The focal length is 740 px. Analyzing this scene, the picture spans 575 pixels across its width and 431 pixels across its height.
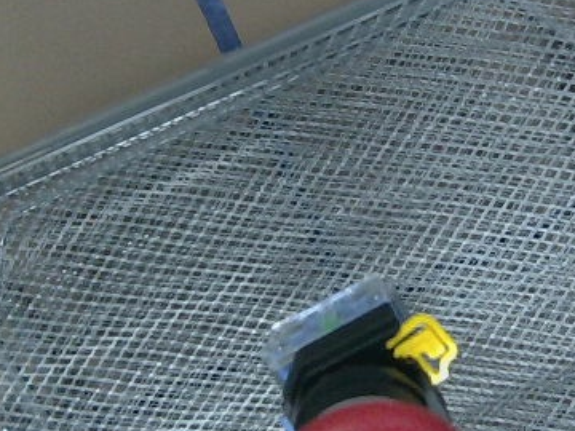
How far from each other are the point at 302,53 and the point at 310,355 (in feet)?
0.248

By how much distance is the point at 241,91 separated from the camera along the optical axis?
190 millimetres

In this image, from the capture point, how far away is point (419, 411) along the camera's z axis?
0.142 metres

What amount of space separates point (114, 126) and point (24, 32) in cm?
17.0

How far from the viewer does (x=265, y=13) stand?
12.83 inches

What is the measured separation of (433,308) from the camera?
0.307 m

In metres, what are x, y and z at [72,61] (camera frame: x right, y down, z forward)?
(-0.093, -0.067, 0.334)

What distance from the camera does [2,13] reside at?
1.080 feet

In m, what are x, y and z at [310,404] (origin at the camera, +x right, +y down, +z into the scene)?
(0.005, 0.042, 0.165)

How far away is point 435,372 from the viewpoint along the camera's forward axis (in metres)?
0.182

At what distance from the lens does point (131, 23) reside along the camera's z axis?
12.94 inches

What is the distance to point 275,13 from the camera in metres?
0.326

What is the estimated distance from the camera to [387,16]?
0.584 feet

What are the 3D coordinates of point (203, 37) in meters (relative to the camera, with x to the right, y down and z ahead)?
(-0.036, -0.078, 0.329)
